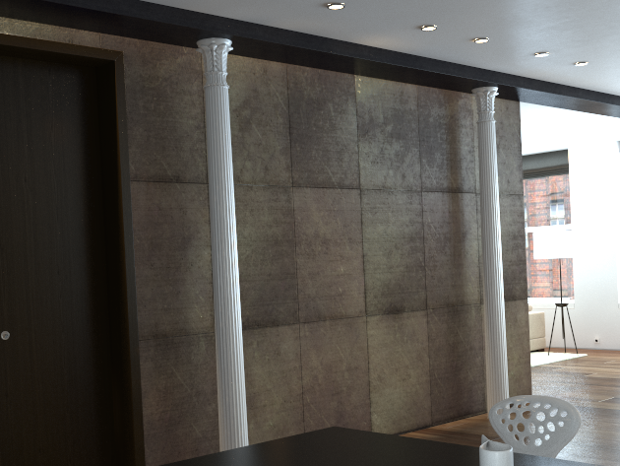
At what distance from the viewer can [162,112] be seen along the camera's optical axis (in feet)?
18.7

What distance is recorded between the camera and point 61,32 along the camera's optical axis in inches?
206

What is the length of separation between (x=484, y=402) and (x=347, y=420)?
178cm

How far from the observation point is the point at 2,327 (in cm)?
511

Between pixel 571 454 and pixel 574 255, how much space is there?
239 inches

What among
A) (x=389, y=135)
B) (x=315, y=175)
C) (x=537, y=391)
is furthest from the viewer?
(x=537, y=391)

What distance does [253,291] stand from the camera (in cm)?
612

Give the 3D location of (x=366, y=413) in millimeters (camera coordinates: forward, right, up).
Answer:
(6823, 447, -1422)

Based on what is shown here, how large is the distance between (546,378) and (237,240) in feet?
17.3

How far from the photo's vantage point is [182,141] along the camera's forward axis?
5.79m

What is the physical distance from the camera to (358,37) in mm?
6202

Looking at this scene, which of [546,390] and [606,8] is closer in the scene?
[606,8]

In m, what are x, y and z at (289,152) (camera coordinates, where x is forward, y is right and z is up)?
(6.43, -0.15, 0.59)

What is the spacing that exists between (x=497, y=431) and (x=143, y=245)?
2735mm

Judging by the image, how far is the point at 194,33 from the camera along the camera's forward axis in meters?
5.51

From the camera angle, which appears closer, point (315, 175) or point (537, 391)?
point (315, 175)

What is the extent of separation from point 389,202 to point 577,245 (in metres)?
5.54

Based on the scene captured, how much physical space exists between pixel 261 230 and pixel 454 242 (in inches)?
87.0

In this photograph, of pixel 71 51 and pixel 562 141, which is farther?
pixel 562 141

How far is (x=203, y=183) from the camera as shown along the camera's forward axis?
5881 mm

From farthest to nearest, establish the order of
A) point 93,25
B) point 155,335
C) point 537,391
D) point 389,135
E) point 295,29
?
point 537,391
point 389,135
point 295,29
point 155,335
point 93,25

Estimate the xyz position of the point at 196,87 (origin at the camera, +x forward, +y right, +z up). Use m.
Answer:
(5.89, -0.76, 0.97)

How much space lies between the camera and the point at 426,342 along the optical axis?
24.2ft
